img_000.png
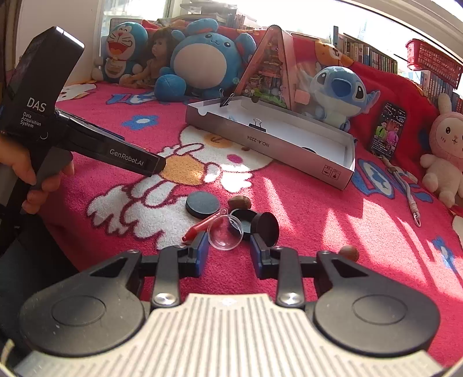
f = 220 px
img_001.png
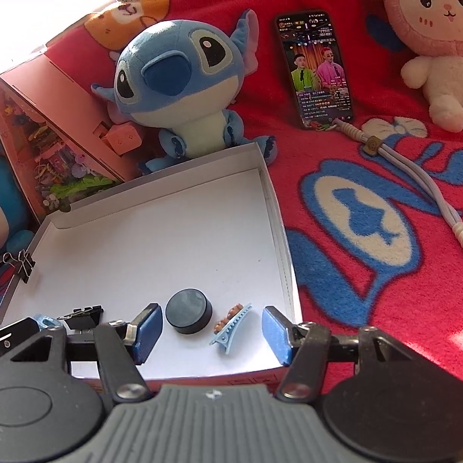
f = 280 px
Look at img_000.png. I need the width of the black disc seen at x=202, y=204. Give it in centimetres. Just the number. 3.3
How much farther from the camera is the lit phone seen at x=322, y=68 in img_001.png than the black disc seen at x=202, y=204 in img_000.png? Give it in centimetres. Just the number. 9.0
